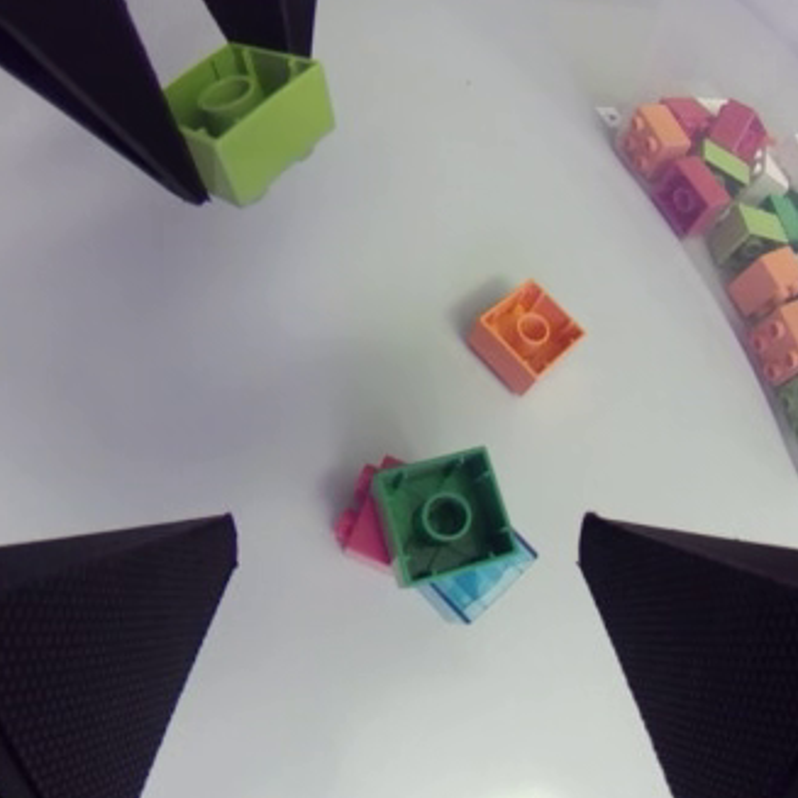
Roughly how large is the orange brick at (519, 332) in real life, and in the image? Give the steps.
True size ≈ 3.2 cm
Endpoints: (494, 307), (552, 366)
Apparent size = sqrt((552 - 494)^2 + (366 - 307)^2) = 83 px
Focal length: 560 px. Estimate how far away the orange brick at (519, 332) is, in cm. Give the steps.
Depth = focal length * true size / apparent size = 560 * 3.2 / 83 = 21.6 cm
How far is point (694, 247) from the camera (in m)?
0.26
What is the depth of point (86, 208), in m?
0.23
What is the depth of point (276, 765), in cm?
15.5
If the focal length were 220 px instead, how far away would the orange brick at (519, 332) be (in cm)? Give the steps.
Depth = focal length * true size / apparent size = 220 * 3.2 / 83 = 8.5 cm
